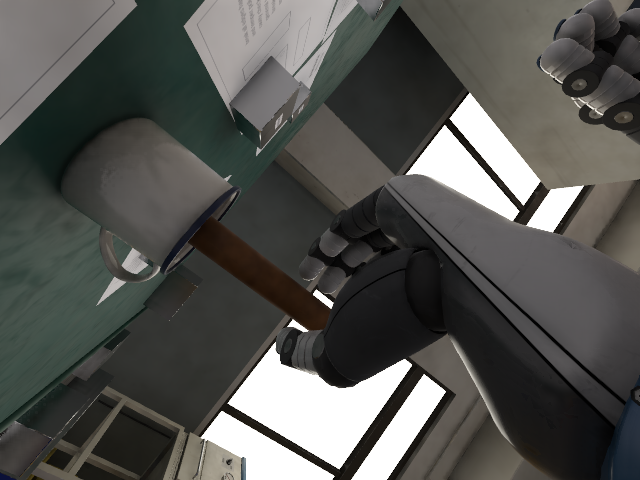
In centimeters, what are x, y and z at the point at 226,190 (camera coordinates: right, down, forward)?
(-6.8, -3.6, 19.5)

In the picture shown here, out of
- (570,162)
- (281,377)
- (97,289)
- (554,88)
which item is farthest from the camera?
(281,377)

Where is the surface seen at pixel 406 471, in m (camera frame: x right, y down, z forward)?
(0.843, 2.257, 2.605)

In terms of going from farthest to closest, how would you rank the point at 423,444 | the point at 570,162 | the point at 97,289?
1. the point at 423,444
2. the point at 570,162
3. the point at 97,289

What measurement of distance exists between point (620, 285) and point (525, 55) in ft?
6.107

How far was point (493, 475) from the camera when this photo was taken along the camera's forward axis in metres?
2.476

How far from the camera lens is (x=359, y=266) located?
10.39 inches

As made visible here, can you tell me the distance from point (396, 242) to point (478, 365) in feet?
0.258

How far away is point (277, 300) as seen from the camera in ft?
0.719

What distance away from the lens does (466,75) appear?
162.6cm

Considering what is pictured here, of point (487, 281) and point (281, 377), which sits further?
point (281, 377)

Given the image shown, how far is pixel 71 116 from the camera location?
0.138 m

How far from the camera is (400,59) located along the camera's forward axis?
232.9 cm

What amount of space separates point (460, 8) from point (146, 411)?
291.2 centimetres

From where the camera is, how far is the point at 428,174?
2564 mm

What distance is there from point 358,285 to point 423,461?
3493mm

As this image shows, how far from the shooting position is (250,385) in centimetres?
224.5

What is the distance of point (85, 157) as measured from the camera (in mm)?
157

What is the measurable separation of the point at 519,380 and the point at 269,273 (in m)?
0.175

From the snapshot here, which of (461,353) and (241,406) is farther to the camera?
(241,406)

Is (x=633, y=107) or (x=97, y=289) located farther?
(x=97, y=289)

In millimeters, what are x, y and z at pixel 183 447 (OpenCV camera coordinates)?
(-842, 1280, 1648)

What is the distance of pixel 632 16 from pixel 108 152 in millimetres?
375
